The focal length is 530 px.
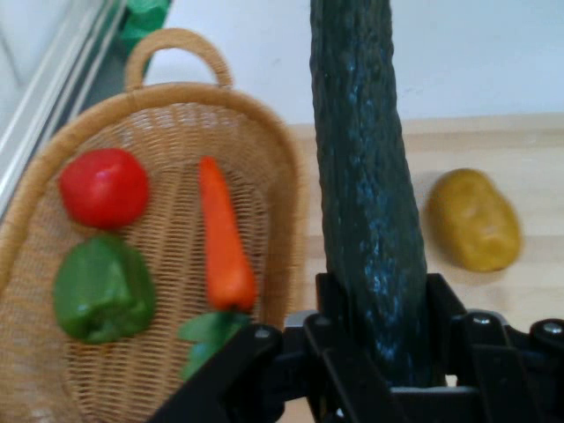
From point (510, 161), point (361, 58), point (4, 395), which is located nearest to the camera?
point (361, 58)

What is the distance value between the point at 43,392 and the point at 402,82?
46.7 cm

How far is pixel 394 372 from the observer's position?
153 millimetres

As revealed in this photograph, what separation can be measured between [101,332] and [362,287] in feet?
1.07

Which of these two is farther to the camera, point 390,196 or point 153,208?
point 153,208

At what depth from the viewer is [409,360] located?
154mm

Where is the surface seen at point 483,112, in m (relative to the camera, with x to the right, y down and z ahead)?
(0.208, -0.102, 0.557)

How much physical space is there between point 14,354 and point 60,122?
0.37 meters

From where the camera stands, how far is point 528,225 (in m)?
0.47

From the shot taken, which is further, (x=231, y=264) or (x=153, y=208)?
(x=153, y=208)

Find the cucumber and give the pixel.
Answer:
(366, 176)

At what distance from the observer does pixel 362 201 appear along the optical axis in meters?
0.17

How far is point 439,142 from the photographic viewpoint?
21.03 inches

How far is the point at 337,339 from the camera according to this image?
124 millimetres

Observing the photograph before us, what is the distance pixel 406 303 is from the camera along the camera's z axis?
15.9cm

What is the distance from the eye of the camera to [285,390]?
0.441ft

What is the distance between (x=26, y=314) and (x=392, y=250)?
392 millimetres

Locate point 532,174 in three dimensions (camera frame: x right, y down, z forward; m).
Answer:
(0.232, -0.033, 0.499)
